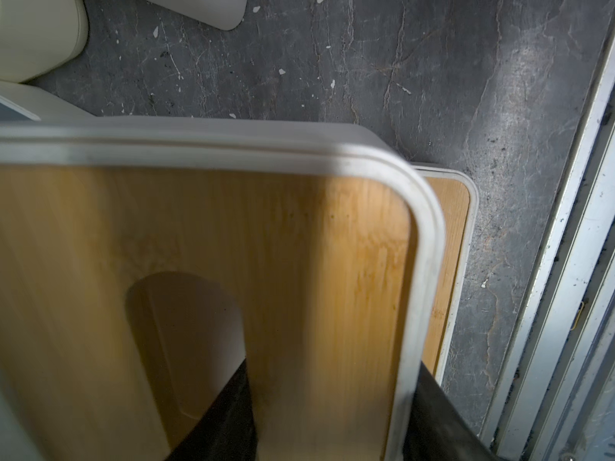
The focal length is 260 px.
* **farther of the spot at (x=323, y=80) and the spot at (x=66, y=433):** spot at (x=323, y=80)
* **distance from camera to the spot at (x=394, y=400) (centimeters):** 7
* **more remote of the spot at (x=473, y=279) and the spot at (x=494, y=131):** spot at (x=473, y=279)
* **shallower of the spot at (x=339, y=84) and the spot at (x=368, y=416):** spot at (x=368, y=416)
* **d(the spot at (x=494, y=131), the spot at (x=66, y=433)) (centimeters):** 28
